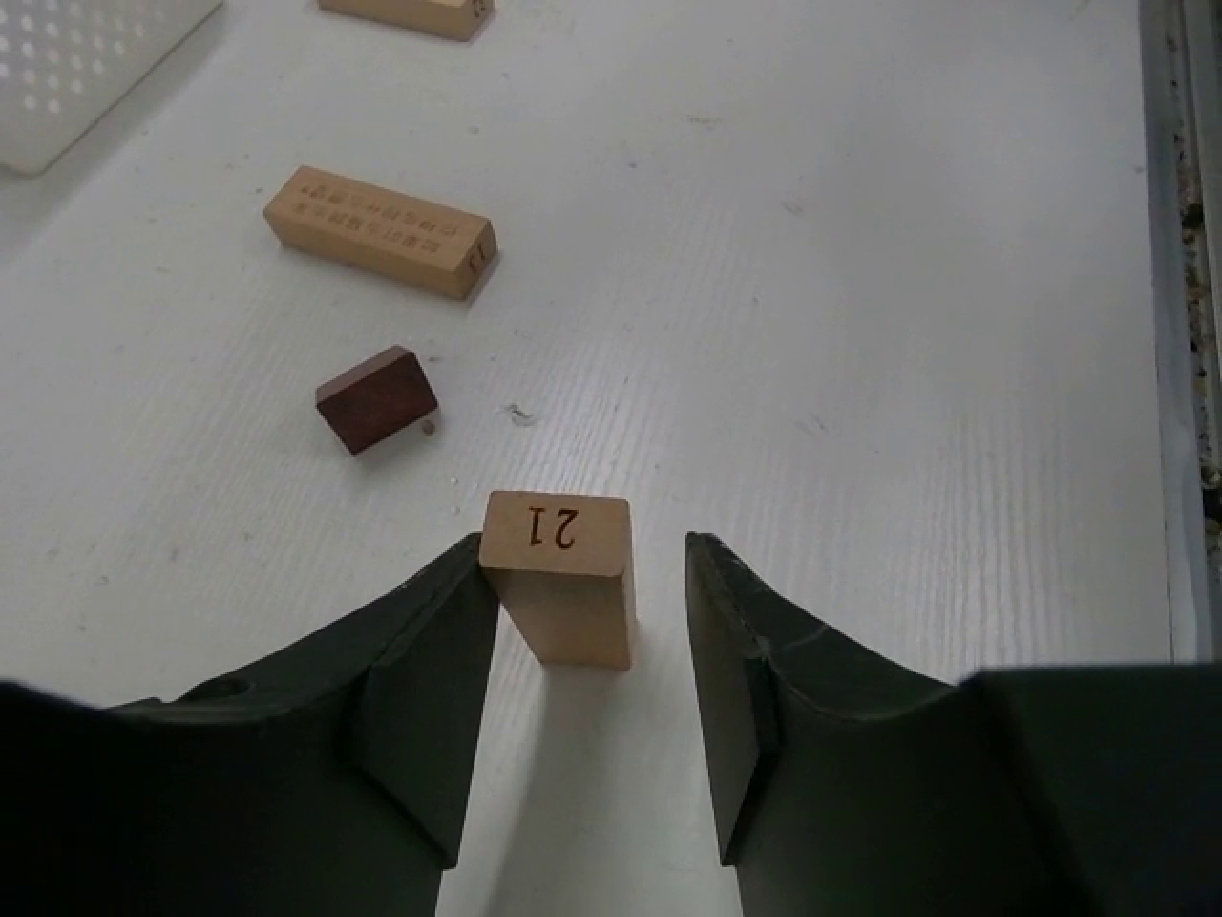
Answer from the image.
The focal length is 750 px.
Question: Which piece, right or left, would the light tan block seen at (358, 224) land in if the picture were sliced top to bottom at a point between the light tan block seen at (358, 224) and the numbered tan block seen at (554, 549)?
Answer: Left

Question: Would pulling the light tan block seen at (358, 224) toward the numbered tan block seen at (554, 549) mean dragging it to the left in the image?
Answer: No

Question: Drag the small dark reddish-brown wooden block seen at (384, 392) horizontally toward the nearest side edge of the frame. Which of its sides is at the back, left or right?
Answer: Right

Question: To centre the white perforated box seen at (73, 56) in the frame, would a right or left pan of the camera help?
Answer: Left

